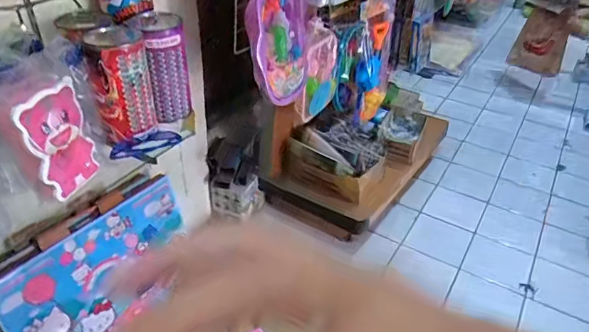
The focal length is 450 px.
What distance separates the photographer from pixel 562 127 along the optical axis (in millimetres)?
2005

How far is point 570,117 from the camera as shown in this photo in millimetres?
2032

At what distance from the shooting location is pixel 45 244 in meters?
0.968

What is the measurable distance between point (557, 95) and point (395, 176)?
1115 mm

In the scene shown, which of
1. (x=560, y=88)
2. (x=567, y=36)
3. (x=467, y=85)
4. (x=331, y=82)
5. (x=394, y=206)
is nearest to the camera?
(x=331, y=82)

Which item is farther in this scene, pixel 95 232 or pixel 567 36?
pixel 567 36

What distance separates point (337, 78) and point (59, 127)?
87.3 cm

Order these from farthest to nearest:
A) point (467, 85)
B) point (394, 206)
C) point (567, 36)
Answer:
1. point (467, 85)
2. point (567, 36)
3. point (394, 206)

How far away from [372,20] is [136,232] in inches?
36.50

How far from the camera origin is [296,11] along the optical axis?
116.8 cm

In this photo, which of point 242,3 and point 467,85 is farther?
point 467,85

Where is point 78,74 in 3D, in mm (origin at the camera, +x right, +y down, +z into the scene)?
(-377, -160, 794)

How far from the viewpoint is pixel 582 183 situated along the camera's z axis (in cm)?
174.6

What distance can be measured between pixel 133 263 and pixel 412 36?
4.642 feet

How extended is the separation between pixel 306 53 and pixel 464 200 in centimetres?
92.4

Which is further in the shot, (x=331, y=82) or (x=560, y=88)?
(x=560, y=88)

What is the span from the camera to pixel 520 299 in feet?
4.529

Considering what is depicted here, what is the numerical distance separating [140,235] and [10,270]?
0.300 meters

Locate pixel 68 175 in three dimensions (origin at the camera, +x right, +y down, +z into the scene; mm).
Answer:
(-378, 16, 758)

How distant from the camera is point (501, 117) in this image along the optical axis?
2.086 meters

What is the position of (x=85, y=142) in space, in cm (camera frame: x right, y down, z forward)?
(-36.0, -4.1, 77.9)

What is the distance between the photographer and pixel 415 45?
196.8 cm

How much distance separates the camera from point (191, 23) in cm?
119.2
